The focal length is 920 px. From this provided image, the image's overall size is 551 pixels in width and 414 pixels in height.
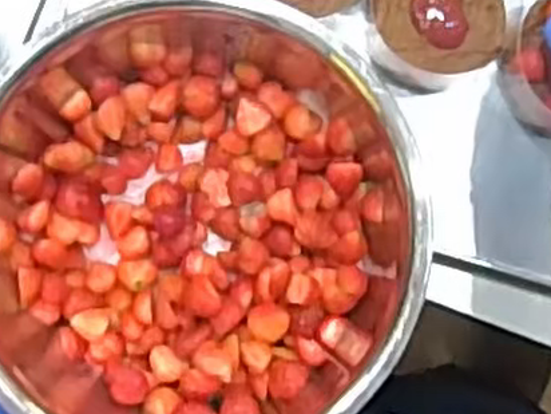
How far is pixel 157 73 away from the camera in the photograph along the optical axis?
0.580m

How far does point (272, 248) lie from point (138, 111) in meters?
0.124

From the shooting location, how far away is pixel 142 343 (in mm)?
585

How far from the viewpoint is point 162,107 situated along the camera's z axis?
0.583 metres

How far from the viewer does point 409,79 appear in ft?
2.068

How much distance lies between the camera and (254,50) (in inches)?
23.32

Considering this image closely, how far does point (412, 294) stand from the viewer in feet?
1.713

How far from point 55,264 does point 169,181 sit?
0.292 feet

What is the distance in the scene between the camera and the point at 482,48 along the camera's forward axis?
0.626 metres

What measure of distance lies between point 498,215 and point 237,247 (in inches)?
7.29

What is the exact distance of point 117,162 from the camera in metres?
0.604

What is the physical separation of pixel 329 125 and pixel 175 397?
19.3 centimetres

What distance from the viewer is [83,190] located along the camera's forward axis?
594 mm

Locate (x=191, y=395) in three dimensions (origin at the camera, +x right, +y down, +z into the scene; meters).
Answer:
(-0.051, 0.114, 0.566)

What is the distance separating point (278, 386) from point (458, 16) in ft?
0.899

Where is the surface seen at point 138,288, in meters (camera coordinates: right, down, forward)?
(-0.088, 0.052, 0.591)

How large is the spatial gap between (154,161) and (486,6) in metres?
0.251

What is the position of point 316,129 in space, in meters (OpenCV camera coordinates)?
(0.026, -0.050, 0.583)
